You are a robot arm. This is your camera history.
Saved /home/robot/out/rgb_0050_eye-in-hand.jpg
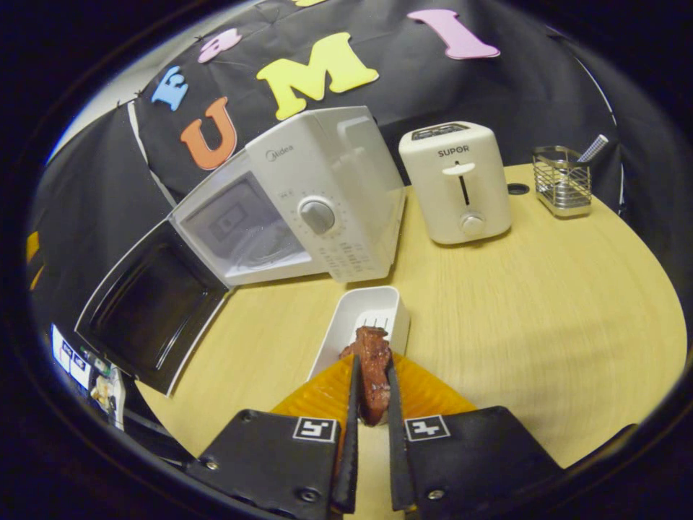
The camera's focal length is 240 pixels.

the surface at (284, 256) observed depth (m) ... 0.41
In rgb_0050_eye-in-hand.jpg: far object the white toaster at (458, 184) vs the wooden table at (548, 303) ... white toaster
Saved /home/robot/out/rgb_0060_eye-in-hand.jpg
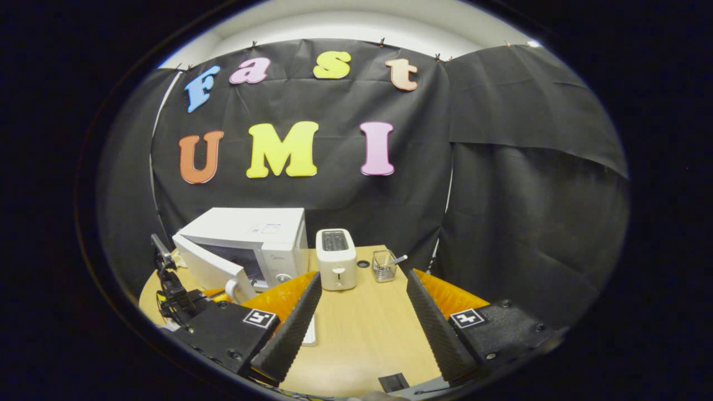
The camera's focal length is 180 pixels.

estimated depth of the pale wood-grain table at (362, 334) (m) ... 0.36
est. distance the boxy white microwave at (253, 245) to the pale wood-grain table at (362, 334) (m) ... 0.40
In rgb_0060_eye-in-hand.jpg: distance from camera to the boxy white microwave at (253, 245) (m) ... 0.40
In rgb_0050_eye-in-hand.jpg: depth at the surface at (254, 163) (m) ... 0.22
